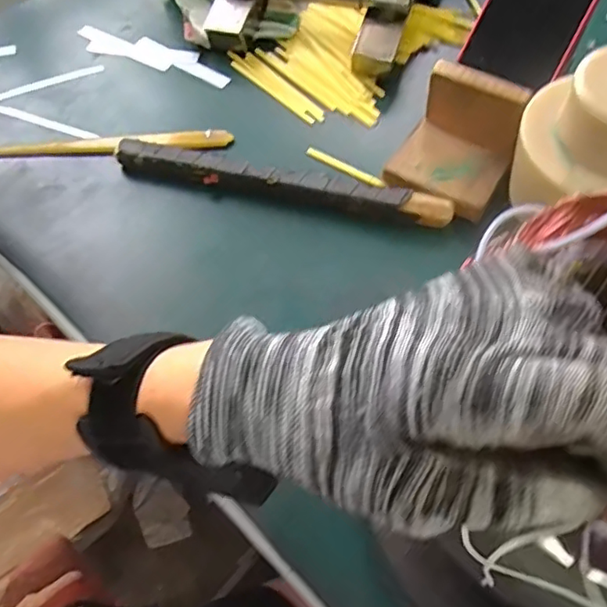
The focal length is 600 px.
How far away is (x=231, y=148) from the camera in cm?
49.2

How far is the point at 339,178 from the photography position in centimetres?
45.5

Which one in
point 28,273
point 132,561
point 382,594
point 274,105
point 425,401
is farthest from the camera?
point 132,561

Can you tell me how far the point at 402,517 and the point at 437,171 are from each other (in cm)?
33.2

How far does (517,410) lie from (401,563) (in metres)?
0.194

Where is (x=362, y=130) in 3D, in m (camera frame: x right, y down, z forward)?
(0.050, -0.147, 0.505)

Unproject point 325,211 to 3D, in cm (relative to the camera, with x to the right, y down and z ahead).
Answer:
(1.6, -7.0, 45.2)

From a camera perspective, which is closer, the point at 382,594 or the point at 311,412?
the point at 311,412

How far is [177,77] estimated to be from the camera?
55.5 cm

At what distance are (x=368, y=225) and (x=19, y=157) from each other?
295 millimetres

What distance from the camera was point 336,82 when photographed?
20.74 inches

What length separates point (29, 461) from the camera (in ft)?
0.815

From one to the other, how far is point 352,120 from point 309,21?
134mm

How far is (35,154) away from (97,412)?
1.158ft

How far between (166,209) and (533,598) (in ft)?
1.183

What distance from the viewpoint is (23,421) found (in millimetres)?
232

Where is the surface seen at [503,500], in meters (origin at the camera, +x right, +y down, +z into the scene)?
(0.057, 0.056, 0.170)

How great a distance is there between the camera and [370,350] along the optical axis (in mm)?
183

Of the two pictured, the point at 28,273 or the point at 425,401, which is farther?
the point at 28,273

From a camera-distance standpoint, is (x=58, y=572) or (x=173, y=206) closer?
(x=173, y=206)

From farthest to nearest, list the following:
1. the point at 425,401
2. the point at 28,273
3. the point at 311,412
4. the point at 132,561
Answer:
the point at 132,561
the point at 28,273
the point at 311,412
the point at 425,401

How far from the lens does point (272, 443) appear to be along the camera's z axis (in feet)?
0.643

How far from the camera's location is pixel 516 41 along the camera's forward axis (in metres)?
0.508
